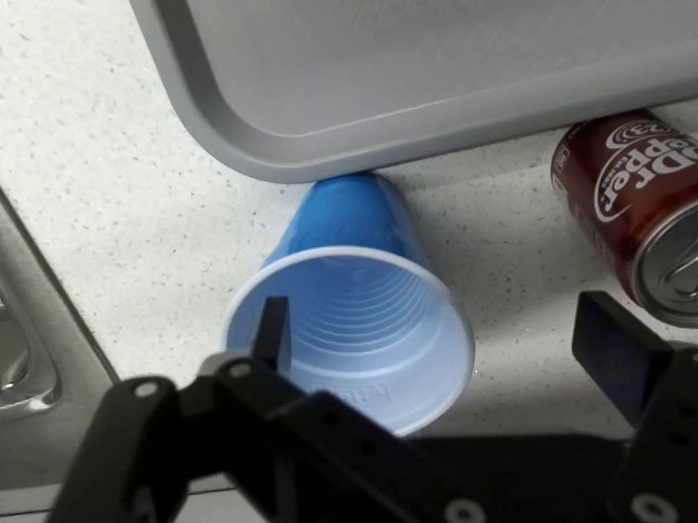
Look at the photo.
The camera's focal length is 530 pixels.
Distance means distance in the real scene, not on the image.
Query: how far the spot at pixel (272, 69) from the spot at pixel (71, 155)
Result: Estimated: 4.9 inches.
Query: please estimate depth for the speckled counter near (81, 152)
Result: Estimated at 11.3 inches.
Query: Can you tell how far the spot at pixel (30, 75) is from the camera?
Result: Looks like 10.6 inches.
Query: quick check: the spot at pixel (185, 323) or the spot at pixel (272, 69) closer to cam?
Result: The spot at pixel (272, 69) is nearer the lens.
